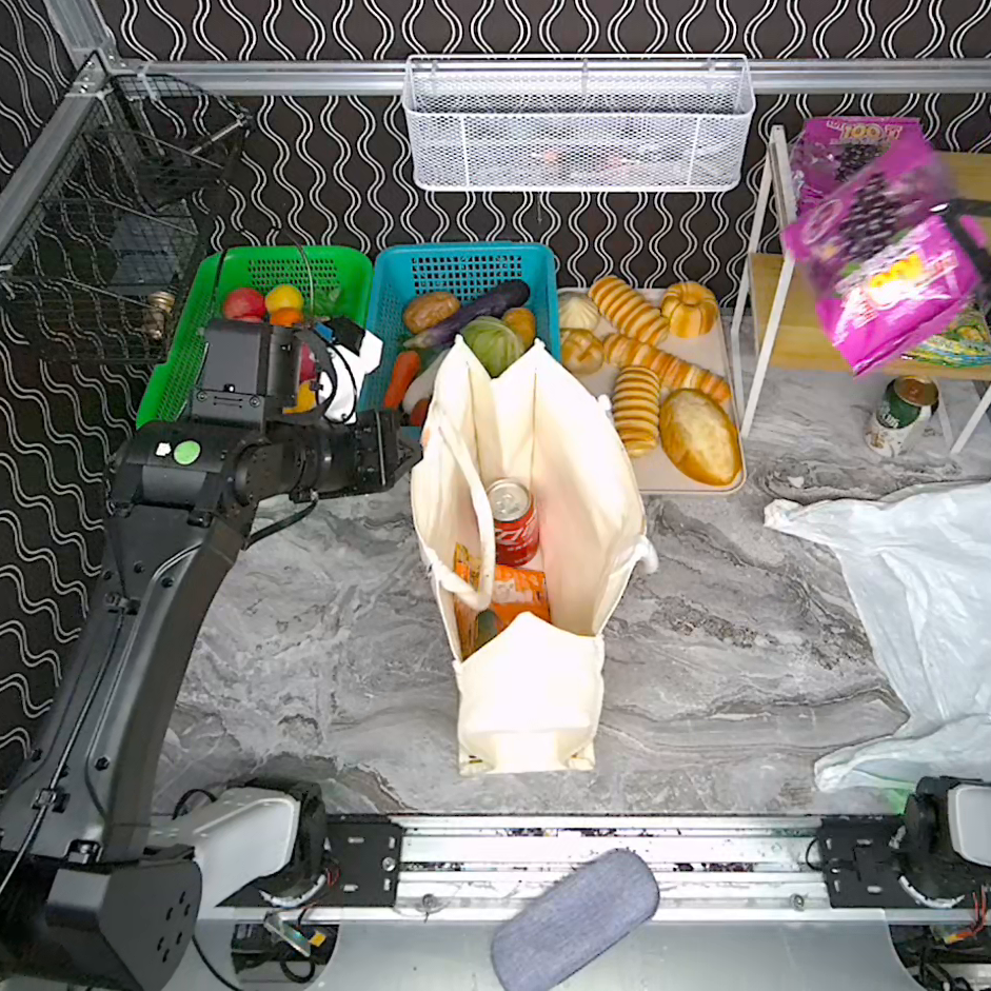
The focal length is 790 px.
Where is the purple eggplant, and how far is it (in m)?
(511, 294), 1.175 m
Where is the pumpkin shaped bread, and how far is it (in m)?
(690, 309), 1.174 m
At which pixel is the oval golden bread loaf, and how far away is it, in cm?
(697, 432), 102.2 cm
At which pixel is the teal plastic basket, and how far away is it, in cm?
(400, 272), 117.3 cm
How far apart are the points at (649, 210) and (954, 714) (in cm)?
73.3
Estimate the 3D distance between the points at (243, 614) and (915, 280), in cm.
79.5
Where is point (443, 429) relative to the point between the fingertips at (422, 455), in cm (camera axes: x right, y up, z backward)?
1.6, 2.3, -2.3
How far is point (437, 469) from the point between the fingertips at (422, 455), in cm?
3.9
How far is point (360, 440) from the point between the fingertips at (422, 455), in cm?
10.2
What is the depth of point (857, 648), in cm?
89.9
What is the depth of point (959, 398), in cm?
112.6
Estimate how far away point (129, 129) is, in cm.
95.9
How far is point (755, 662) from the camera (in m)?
0.891
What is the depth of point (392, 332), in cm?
114.0
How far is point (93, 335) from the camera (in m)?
0.946
